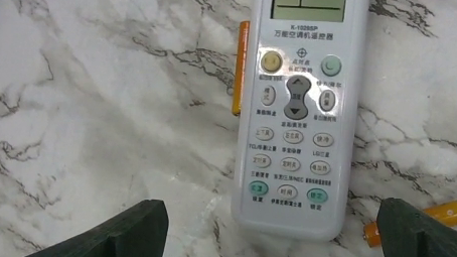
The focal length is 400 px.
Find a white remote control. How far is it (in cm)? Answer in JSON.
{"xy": [306, 47], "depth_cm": 16.3}
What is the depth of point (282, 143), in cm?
16.6
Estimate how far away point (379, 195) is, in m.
0.18
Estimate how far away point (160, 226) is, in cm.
14.4
